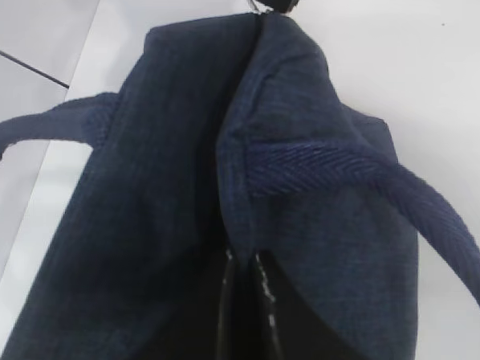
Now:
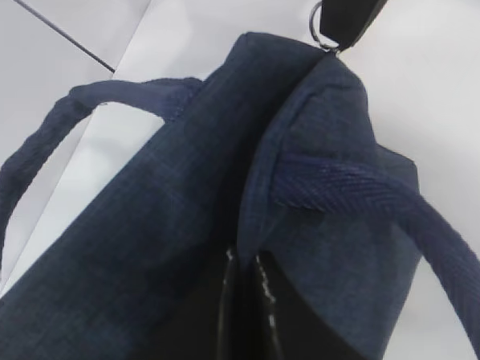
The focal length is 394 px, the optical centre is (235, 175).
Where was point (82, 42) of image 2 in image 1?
[29, 62]
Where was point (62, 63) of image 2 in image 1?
[11, 86]
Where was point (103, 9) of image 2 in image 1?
[47, 25]
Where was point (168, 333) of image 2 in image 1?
on the gripper
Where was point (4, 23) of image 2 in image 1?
out of view
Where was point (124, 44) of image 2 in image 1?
[75, 58]
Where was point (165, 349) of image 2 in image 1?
on the gripper
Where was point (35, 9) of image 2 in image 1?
out of view
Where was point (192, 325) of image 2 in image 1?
on the gripper
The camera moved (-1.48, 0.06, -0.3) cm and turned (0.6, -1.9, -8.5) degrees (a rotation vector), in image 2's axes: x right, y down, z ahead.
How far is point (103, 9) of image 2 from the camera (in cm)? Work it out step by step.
In image 1: (47, 25)
Lens distortion: small
Without the rotation = (47, 25) rotated by (-0.6, 1.9, 8.5) degrees = (87, 7)
Shift in x = 87 − 103 = -16 px
Pixels from centre = 87 − 235 = -148 px
Depth = (focal length × move right − pixels from centre × move ahead) ÷ shift = (394 × (-1.48) − (-148) × (-0.3)) ÷ (-16) = (-583.12 − 44.4) ÷ (-16) = -627.52 ÷ (-16) = 39.2 cm
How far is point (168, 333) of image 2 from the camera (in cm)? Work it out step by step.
In image 1: it moves with the camera, so can't triangulate
Depth ≈ 8.1 cm
